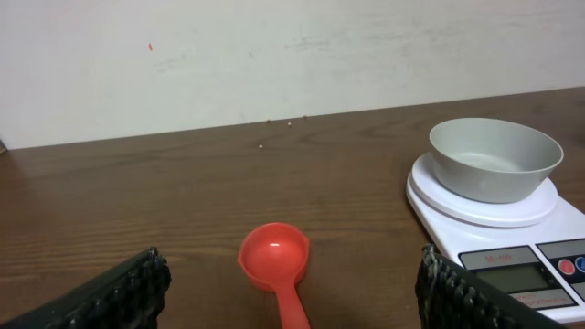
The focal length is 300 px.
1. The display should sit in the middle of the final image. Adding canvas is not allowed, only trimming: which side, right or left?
left
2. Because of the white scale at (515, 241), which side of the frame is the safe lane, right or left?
left
